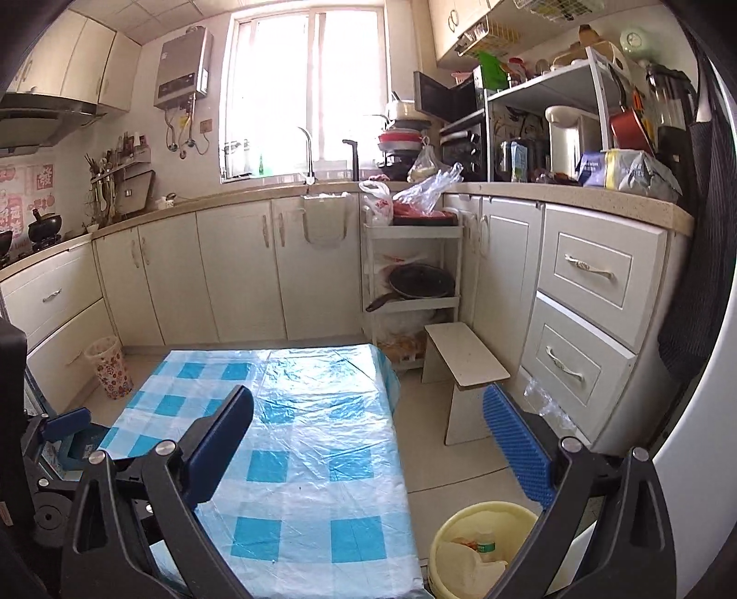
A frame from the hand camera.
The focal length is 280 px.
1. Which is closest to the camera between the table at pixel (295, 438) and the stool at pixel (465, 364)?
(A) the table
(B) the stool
A
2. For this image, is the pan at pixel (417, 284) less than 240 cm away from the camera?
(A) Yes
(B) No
A
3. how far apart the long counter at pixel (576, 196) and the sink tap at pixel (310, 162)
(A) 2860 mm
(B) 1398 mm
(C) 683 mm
B
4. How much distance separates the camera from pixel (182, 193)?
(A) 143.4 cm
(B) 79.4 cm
A
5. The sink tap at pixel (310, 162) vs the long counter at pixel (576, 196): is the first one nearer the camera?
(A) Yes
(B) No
B
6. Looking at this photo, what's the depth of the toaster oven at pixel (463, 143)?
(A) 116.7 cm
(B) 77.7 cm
A
